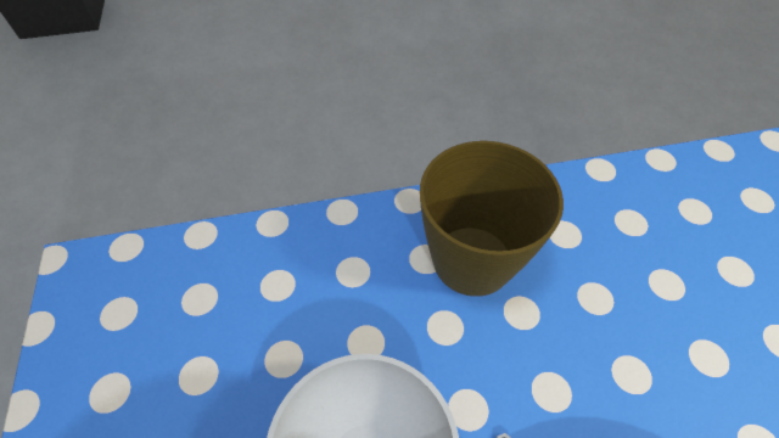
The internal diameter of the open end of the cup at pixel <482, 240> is 86 millimeters.
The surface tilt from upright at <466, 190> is 10 degrees.
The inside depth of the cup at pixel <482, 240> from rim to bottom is 85 millimeters.
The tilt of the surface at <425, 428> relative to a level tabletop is 49 degrees.
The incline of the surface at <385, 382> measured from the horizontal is 55 degrees.
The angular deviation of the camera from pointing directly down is 34 degrees.
